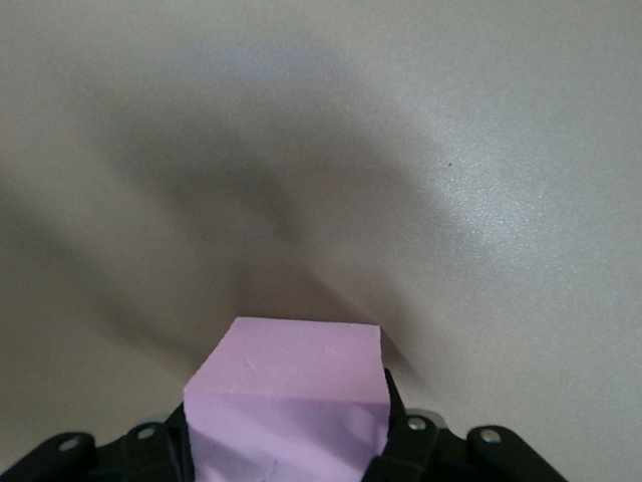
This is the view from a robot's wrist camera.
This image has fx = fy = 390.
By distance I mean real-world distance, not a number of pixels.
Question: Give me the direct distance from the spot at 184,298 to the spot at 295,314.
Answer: roughly 0.050 metres

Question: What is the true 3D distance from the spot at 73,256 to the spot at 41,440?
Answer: roughly 0.103 metres

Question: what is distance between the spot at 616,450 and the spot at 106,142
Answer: roughly 0.248 metres

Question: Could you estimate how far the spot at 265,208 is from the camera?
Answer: roughly 0.159 metres

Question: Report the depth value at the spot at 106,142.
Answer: roughly 0.163 metres

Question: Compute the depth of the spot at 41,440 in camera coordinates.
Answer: roughly 0.198 metres

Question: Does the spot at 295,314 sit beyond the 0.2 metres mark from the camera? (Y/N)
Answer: N

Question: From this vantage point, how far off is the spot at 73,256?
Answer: roughly 0.175 metres

